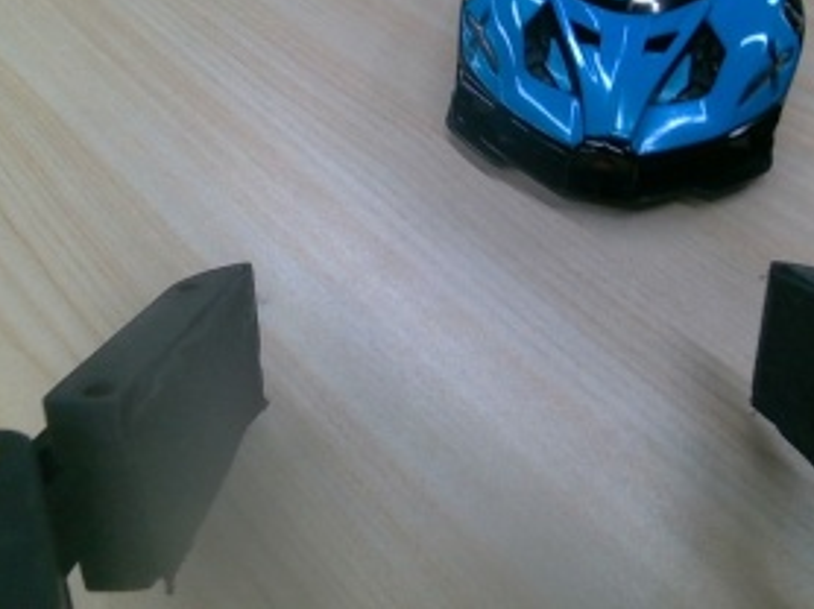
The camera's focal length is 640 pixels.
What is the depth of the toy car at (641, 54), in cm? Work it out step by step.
Real size: about 6.5 cm
Opposite edges: (461, 54), (797, 54)
Size in the image = 797 - 461 = 336 px
Distance from the camera = focal length * real size / size in the image = 640 * 6.5 / 336 = 12.4 cm
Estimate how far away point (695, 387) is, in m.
0.11
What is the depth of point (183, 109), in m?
0.15
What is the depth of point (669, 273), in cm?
12.2
